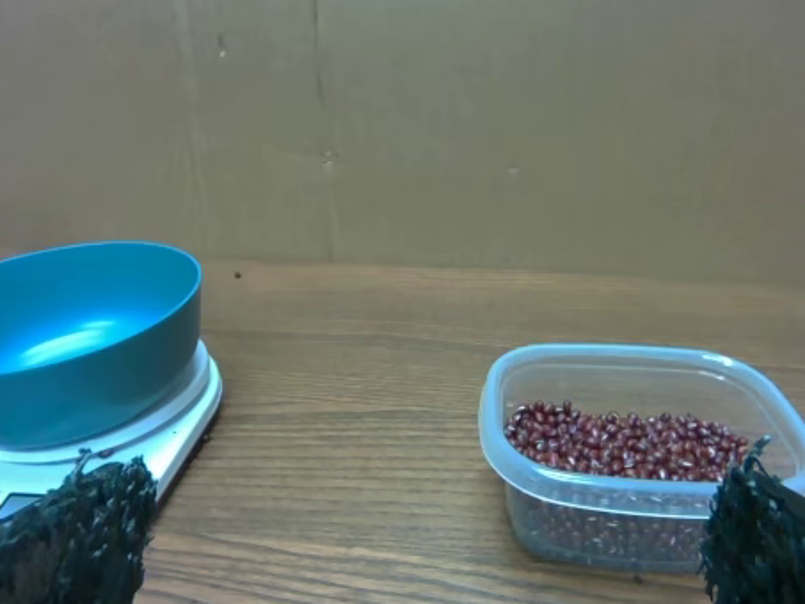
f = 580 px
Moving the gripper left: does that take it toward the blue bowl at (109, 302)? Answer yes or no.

Yes

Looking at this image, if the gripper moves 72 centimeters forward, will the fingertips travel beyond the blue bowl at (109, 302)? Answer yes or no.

Yes

